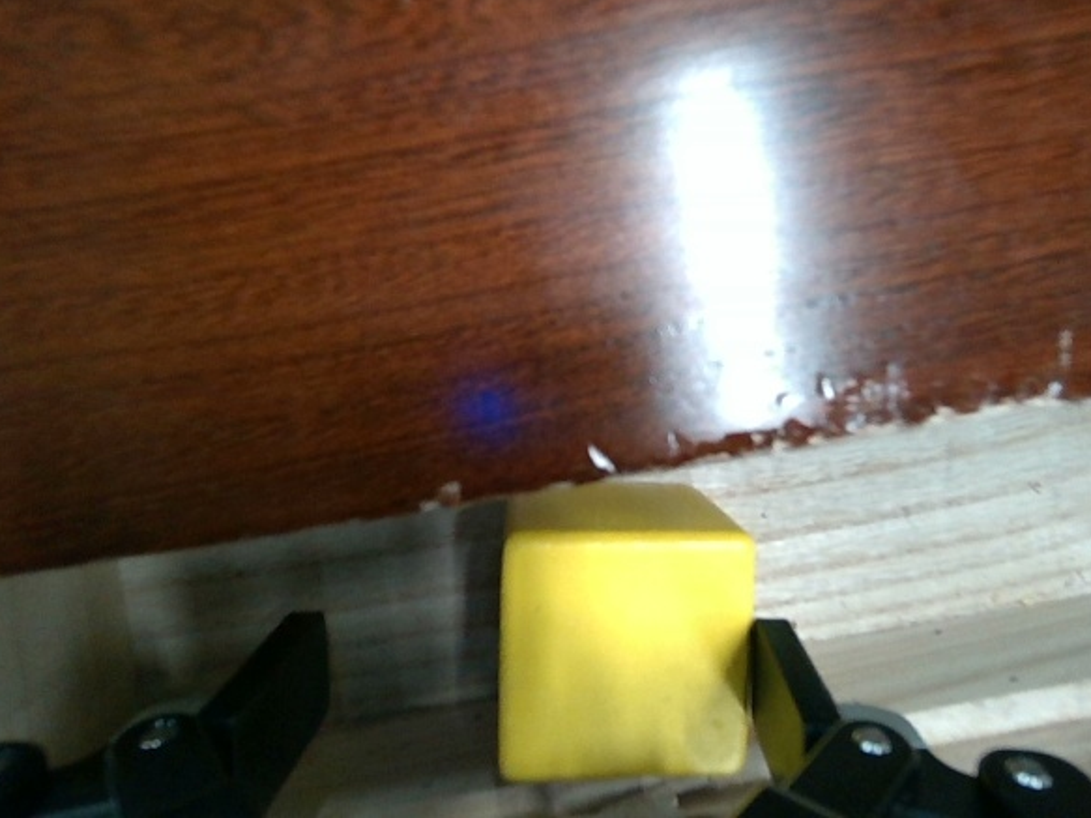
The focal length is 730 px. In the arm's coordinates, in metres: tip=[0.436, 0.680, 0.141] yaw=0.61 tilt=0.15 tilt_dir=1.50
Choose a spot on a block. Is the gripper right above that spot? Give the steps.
Block: at (629, 579)
Spot straight below the gripper: (546, 635)
Error right in the image ≈ 0.015 m
Error up in the image ≈ 0.020 m
Image right, in the arm's axes = (cos(yaw), sin(yaw)) = (cos(0.61), sin(0.61)) = (0.820, 0.573)
Image up, in the arm's axes = (-sin(yaw), cos(yaw)) = (-0.573, 0.820)
Move = error right × image right + error up × image up = 0.015 × (0.820, 0.573) + 0.020 × (-0.573, 0.820) = (0.001, 0.025) m
Target = tip + move = (0.436, 0.680) + (0.001, 0.025) = (0.437, 0.705) m
Distance to move = √(0.001² + 0.025²) = 0.025 m
Lined up (within 0.02 m)? 0.025 ≥ 0.02, so no
